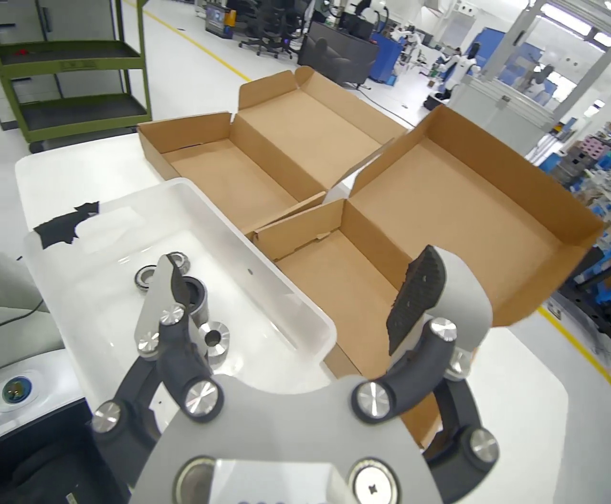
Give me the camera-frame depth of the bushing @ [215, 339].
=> About 25.7 cm
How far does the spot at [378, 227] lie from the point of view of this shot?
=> About 40.4 cm
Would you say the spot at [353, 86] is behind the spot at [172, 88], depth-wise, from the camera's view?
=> Yes
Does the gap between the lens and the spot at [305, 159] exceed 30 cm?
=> Yes
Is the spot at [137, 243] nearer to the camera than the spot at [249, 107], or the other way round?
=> The spot at [137, 243]
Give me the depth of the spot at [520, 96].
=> About 177.8 cm
